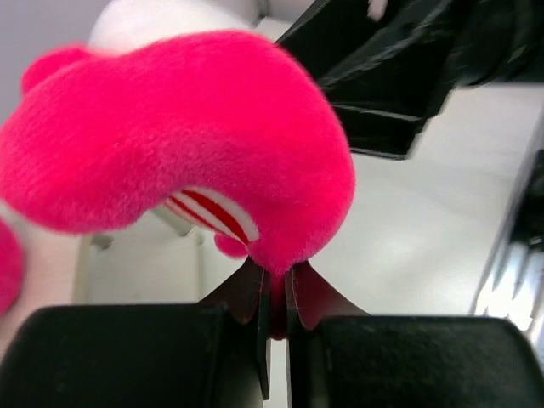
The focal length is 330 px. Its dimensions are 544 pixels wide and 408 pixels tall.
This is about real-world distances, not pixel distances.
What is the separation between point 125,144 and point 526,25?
0.203 m

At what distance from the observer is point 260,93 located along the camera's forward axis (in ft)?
0.275

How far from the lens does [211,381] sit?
0.032m

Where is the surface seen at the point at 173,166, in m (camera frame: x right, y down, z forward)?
(-0.026, -0.010, 0.083)

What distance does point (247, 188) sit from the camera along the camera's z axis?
0.301 feet

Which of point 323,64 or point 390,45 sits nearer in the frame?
point 390,45

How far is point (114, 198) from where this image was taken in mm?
81

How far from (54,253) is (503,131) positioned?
0.757 meters

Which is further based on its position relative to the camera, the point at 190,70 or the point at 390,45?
the point at 390,45

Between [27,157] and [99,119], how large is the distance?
0.059ft

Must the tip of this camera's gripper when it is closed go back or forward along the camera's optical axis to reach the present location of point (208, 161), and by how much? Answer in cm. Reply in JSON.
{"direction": "back", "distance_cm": 6.4}

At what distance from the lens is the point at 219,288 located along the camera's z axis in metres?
0.089

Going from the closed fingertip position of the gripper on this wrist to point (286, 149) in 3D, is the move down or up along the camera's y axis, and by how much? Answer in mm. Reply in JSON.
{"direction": "up", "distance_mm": 34}

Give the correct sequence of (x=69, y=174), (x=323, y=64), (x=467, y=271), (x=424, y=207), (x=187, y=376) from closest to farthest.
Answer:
(x=187, y=376) < (x=69, y=174) < (x=323, y=64) < (x=467, y=271) < (x=424, y=207)

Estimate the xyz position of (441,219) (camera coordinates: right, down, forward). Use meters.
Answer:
(0.298, 0.028, 0.596)

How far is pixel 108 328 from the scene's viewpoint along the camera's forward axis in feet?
0.109

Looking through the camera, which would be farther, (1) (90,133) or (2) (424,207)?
(2) (424,207)

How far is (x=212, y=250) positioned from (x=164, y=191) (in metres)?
0.583

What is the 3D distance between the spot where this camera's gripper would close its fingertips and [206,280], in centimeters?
51.6

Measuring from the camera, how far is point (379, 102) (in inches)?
6.54

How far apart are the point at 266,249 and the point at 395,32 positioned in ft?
0.381

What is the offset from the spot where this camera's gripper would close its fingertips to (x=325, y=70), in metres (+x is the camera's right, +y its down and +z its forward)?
(0.032, -0.108, 0.070)

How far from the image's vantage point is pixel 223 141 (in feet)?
0.275

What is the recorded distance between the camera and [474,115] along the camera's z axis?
2.192 ft

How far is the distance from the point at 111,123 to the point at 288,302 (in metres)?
0.059

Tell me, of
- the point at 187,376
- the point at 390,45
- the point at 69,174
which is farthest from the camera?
the point at 390,45

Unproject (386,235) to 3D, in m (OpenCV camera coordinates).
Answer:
(0.200, 0.056, 0.604)
